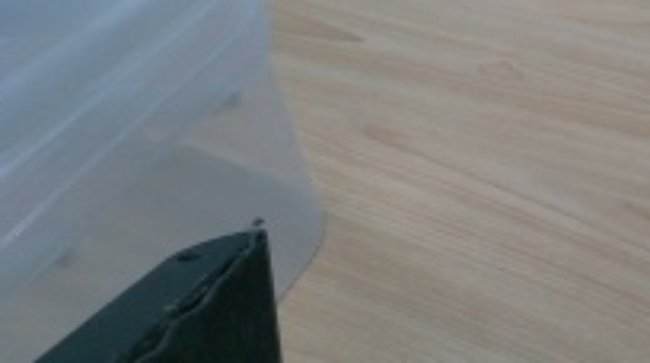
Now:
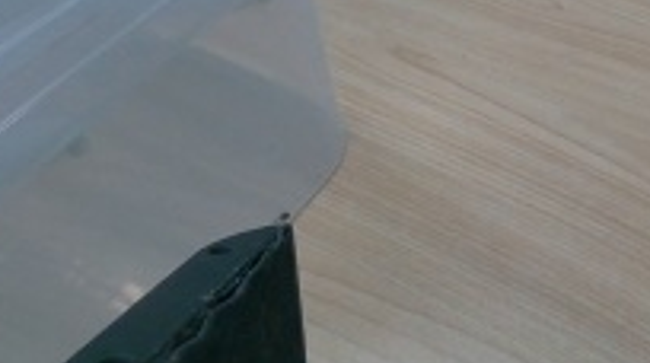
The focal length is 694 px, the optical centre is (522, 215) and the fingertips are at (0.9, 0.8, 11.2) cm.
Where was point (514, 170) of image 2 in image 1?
[486, 236]
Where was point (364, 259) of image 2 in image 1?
[348, 335]
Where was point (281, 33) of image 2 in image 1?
[256, 127]
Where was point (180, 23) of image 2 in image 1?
[163, 130]
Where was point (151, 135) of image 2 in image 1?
[137, 237]
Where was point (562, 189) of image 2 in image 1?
[533, 251]
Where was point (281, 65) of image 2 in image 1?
[257, 159]
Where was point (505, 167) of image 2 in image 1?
[477, 234]
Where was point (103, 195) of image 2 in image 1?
[94, 299]
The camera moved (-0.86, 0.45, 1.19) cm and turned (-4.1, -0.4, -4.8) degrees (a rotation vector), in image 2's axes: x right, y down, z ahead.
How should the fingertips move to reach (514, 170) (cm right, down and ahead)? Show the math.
Same point in image 1: (486, 236)
Lens distortion: small
With the camera's turn undone = (486, 236) rotated by (4.1, 0.4, 4.8) degrees = (491, 183)
Disparity in x = 491 - 514 = -23 px
Pixels from centre = 491 - 522 = -31 px
Depth = (focal length * move right - pixels from centre * move ahead) / disparity = (694 * (-0.86) - (-31) * 1.19) / (-23) = (-596.84 - (-36.89)) / (-23) = -559.95 / (-23) = 24.3 cm
Right of the camera = (x - centre x) * depth / focal length = (514 - 522) * 24.3 / 694 = -0.3 cm
Down from the camera = (y - centre y) * depth / focal length = (170 - 215) * 24.3 / 694 = -1.6 cm
From the fingertips = (right, down, depth) - fingertips = (-0.3, -1.6, 24.3) - (0.9, 0.8, 11.2) = (-1.2, -2.4, 13.1) cm
Between the fingers? no
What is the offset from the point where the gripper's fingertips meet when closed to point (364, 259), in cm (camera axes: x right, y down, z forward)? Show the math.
Same point in image 1: (348, 335)
Lens distortion: small
With the camera's turn undone = (348, 335) rotated by (4.1, 0.4, 4.8) degrees = (347, 270)
Disparity in x = 347 - 364 = -17 px
Pixels from centre = 347 - 522 = -175 px
Depth = (focal length * move right - pixels from centre * move ahead) / disparity = (694 * (-0.86) - (-175) * 1.19) / (-17) = (-596.84 - (-208.25)) / (-17) = -388.59 / (-17) = 22.9 cm
Right of the camera = (x - centre x) * depth / focal length = (364 - 522) * 22.9 / 694 = -5.2 cm
Down from the camera = (y - centre y) * depth / focal length = (259 - 215) * 22.9 / 694 = 1.5 cm
From the fingertips = (right, down, depth) - fingertips = (-5.2, 1.5, 22.9) - (0.9, 0.8, 11.2) = (-6.1, 0.7, 11.7) cm
Between the fingers? no
